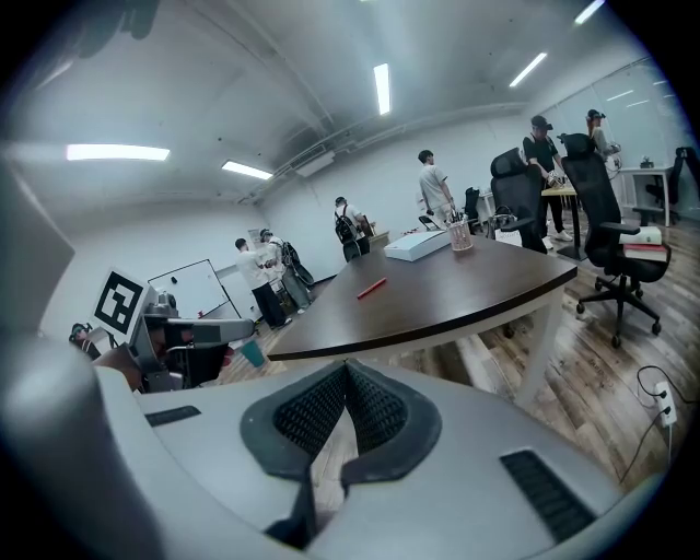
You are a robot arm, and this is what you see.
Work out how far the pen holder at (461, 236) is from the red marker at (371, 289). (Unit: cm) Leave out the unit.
40.1
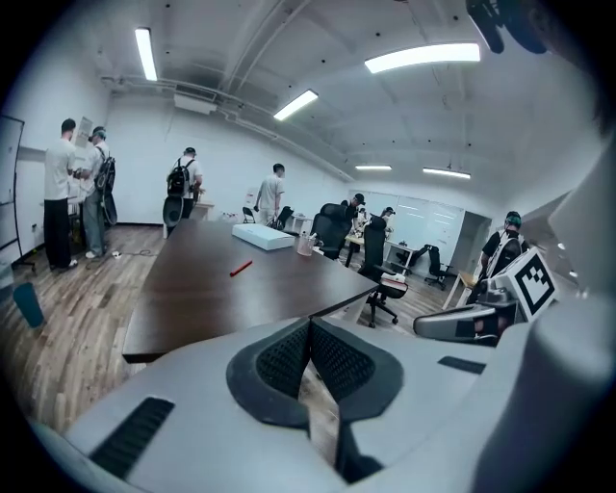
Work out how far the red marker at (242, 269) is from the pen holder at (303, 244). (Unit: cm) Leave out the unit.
39.2
